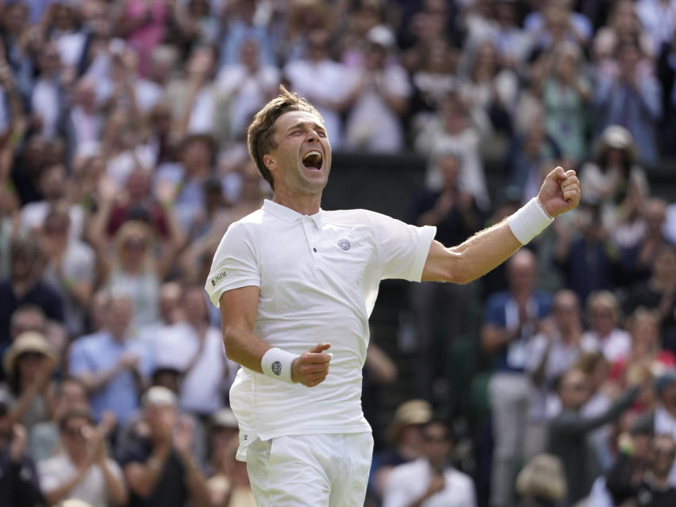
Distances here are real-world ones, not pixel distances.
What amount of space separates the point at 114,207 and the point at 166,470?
330 centimetres

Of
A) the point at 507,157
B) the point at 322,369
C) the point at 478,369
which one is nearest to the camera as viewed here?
the point at 322,369

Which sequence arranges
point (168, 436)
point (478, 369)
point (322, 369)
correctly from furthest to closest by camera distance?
point (478, 369), point (168, 436), point (322, 369)

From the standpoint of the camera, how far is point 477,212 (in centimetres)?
1296

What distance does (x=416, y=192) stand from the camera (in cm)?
1486

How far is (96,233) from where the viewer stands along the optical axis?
40.0 ft

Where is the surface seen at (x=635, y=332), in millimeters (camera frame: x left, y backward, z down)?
(-2460, -11743, 654)

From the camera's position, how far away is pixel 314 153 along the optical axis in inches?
224

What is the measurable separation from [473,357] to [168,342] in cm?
276

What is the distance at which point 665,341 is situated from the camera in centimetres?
1244

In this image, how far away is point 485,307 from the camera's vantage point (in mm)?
13019

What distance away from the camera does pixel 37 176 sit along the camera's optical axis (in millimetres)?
12993

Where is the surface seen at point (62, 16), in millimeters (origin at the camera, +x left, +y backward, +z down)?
(2894, -14900, -2487)

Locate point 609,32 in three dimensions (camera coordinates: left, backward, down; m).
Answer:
(-3.05, -15.92, -2.48)

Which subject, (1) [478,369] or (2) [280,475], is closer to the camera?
(2) [280,475]

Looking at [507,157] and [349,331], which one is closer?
[349,331]

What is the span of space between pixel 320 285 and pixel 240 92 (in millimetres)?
8765

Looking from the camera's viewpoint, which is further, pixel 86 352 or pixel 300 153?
pixel 86 352

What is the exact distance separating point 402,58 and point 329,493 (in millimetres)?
10346

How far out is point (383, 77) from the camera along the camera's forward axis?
47.2 feet

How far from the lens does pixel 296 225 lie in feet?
18.6

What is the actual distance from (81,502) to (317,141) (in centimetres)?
309

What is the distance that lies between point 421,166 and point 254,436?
9370 millimetres
